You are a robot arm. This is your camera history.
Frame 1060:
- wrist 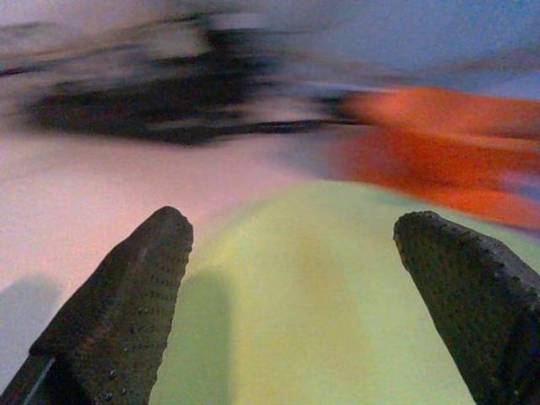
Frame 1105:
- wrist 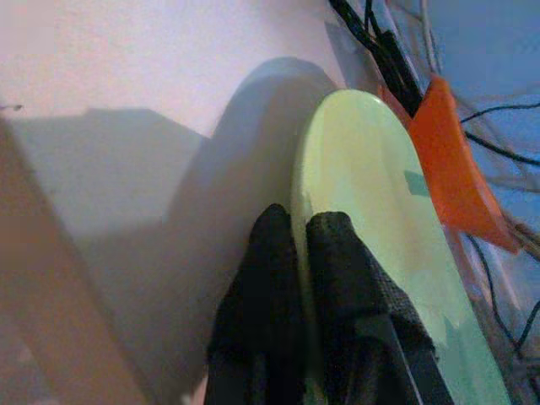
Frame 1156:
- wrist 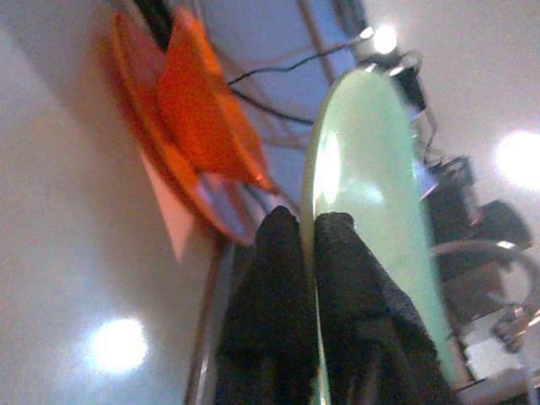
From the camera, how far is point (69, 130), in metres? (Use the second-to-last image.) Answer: approx. 0.072 meters
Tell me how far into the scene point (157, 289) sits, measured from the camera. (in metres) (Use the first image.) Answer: approx. 0.075 meters
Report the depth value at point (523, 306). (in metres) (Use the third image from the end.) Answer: approx. 0.057 meters
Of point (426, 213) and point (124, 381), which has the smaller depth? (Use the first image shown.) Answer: point (124, 381)
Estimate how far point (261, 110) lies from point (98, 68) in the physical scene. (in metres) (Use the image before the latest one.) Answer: approx. 0.061 meters
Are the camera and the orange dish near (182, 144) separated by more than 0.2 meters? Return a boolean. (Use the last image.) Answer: true
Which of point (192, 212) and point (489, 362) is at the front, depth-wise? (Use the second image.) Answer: point (192, 212)
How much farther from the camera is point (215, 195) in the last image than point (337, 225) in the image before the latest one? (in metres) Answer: 0.233 meters
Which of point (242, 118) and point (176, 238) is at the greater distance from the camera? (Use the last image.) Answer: point (242, 118)
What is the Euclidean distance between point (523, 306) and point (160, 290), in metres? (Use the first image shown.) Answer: approx. 0.071 meters
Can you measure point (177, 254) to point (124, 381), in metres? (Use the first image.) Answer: approx. 0.033 meters
